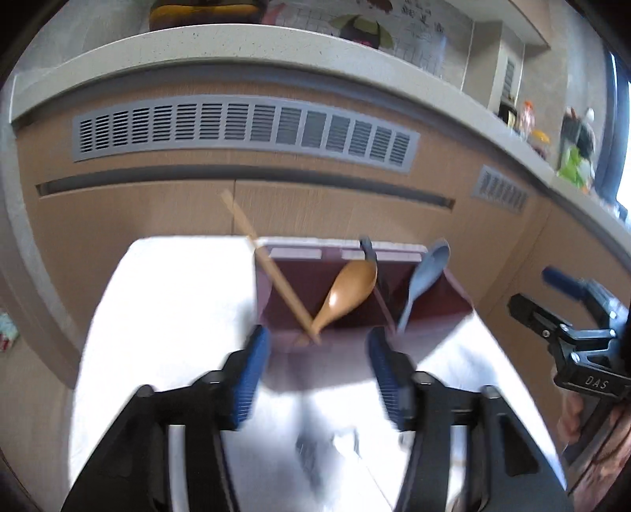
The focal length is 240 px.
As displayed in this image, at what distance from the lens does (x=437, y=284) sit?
0.230 metres

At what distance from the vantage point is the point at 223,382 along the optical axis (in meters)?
0.073

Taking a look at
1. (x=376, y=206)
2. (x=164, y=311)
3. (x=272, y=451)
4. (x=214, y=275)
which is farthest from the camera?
(x=376, y=206)

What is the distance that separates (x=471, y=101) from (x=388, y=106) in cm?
16.8

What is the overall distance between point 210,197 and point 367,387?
0.339m

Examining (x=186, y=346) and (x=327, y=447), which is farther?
(x=186, y=346)

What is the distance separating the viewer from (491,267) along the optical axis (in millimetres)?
644

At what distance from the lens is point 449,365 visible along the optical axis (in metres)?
0.255

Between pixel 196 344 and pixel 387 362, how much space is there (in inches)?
8.07

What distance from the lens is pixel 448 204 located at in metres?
0.459

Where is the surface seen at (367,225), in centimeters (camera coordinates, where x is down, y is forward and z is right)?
(-7.7, 44.1, 9.5)

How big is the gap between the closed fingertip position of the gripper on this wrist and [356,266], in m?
0.092

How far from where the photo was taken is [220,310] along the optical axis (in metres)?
0.261

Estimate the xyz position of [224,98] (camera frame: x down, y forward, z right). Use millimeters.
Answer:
(-228, 254, -125)

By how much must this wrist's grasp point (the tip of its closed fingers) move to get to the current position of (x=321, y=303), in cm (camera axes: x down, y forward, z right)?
(0.0, 9.8, 0.5)

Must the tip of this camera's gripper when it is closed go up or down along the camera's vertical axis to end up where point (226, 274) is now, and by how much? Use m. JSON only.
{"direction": "up", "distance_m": 0.024}

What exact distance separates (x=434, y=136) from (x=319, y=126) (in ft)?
0.692

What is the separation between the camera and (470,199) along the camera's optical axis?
45.5 centimetres

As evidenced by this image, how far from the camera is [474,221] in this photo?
498 millimetres

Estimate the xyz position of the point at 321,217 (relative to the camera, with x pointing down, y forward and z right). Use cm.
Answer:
(-8.4, 40.9, 0.8)

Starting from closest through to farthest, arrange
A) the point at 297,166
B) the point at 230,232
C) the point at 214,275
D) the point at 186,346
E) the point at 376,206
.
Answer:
1. the point at 186,346
2. the point at 214,275
3. the point at 297,166
4. the point at 230,232
5. the point at 376,206

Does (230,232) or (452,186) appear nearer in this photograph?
(230,232)

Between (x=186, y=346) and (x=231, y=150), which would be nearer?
(x=186, y=346)

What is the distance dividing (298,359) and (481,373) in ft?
0.879

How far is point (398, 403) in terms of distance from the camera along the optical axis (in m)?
0.067

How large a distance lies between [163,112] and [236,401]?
0.363 metres

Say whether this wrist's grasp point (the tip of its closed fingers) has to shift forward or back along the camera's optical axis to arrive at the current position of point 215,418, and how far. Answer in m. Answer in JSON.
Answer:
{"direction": "back", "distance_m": 0.072}
